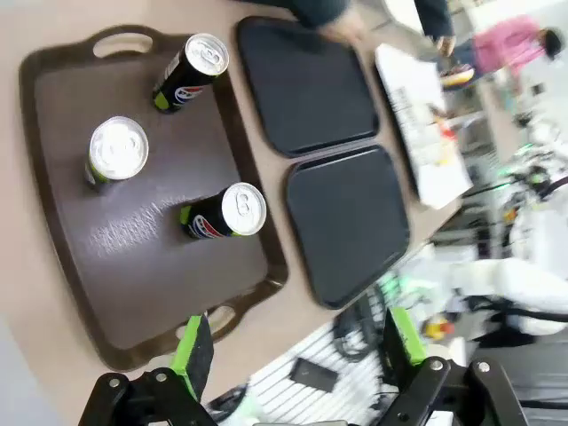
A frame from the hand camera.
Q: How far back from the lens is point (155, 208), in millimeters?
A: Roughly 373 mm from the viewpoint.
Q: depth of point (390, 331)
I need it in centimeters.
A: Point (390, 331) sits about 11.2 cm away.
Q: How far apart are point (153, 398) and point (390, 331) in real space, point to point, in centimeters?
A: Best guess: 8.9 cm.
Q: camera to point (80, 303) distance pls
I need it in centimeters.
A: Around 30.0 cm.
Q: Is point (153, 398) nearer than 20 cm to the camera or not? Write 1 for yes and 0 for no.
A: 1
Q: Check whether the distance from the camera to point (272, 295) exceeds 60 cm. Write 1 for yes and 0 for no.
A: 0
